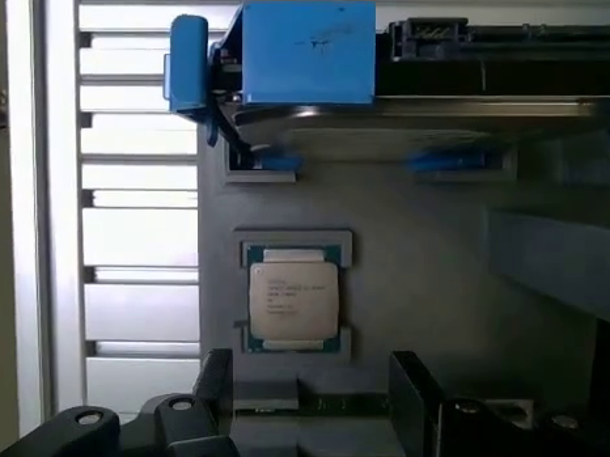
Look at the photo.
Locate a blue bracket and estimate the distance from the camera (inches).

310,54, 3.8 in

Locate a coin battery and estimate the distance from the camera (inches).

not in frame

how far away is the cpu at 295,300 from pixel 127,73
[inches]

5.4 in

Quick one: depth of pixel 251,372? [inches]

10.1 in

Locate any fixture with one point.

414,278

